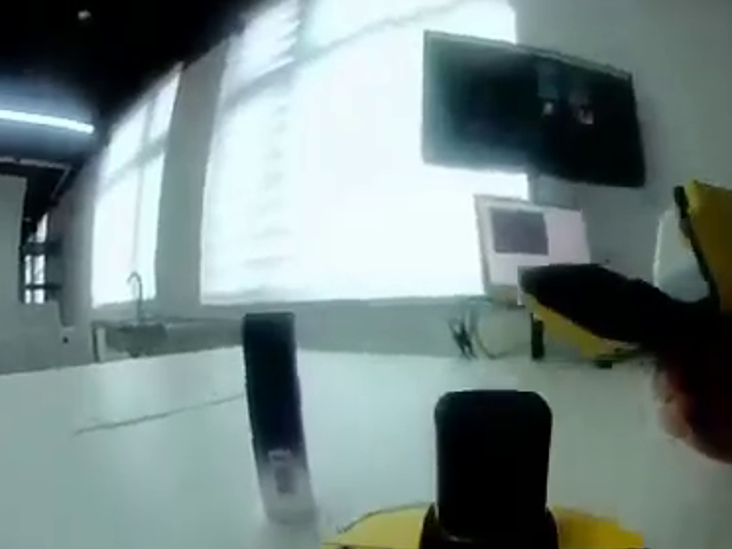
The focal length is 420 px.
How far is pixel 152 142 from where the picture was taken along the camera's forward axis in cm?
275.6

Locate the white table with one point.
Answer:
[61,542]

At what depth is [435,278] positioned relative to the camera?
139.3 cm

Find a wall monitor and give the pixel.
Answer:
(534, 109)

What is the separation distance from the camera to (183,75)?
2591 millimetres

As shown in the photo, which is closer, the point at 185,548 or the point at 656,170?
the point at 185,548

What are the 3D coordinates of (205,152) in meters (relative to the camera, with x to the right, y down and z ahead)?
(-0.975, -0.725, 2.281)

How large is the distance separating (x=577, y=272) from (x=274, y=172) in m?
1.924

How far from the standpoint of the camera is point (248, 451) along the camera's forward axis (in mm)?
343

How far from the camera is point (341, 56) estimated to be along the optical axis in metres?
1.725

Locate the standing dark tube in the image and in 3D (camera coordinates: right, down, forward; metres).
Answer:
(276, 414), at (-0.051, 0.073, 0.216)

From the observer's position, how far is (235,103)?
2154mm

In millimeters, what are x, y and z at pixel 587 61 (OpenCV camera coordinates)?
(569, -623, 943)

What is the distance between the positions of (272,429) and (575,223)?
1064 millimetres

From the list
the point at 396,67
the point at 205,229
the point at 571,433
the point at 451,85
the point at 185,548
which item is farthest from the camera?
the point at 205,229

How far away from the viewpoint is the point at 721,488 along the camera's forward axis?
0.173m

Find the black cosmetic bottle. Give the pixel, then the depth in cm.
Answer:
(490,502), 7.9 cm

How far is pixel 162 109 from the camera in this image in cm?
272.4

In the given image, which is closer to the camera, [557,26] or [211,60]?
[557,26]

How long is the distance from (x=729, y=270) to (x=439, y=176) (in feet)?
4.536

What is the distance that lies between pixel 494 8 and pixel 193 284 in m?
2.015
